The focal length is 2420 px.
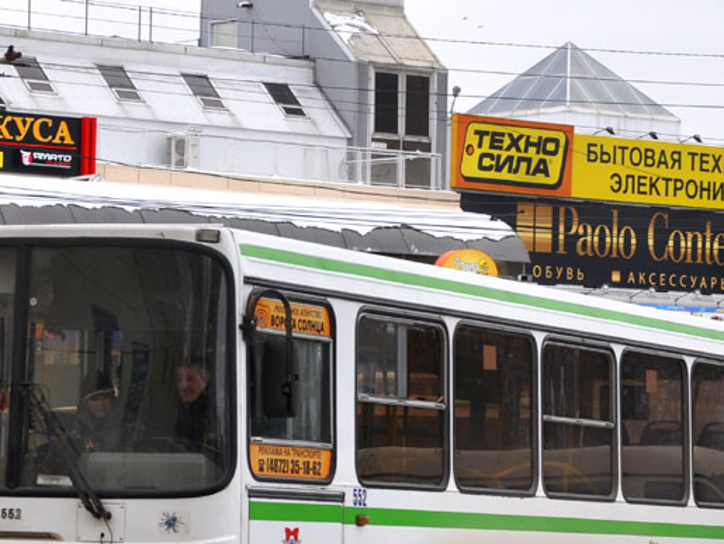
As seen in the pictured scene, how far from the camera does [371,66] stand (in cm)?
7749

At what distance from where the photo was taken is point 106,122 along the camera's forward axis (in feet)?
232

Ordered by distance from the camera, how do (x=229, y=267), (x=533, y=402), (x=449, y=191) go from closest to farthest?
1. (x=229, y=267)
2. (x=533, y=402)
3. (x=449, y=191)

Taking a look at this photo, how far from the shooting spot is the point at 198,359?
1143 cm

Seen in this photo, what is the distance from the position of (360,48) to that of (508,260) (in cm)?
1532

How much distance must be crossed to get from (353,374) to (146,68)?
63044 millimetres

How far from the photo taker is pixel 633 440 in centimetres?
1564

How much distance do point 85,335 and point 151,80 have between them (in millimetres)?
63143

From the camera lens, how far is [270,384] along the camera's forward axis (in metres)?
11.6

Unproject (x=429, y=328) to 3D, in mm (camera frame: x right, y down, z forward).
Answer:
(374, 312, 13411)

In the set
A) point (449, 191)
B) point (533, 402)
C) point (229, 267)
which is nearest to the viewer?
point (229, 267)

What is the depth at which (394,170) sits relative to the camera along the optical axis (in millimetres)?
73273

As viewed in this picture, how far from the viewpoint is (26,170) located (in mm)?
60563

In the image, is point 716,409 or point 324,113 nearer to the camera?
point 716,409

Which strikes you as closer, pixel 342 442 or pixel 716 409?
pixel 342 442

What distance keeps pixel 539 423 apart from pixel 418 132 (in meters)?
64.9

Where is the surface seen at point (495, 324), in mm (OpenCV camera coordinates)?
(777, 303, 14090)

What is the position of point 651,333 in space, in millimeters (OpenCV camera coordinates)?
(1917, 410, 16044)

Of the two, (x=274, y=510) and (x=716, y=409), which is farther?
(x=716, y=409)

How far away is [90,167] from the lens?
61.4m

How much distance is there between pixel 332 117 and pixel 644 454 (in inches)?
2446

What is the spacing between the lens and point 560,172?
8013cm

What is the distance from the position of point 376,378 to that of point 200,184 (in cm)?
5475
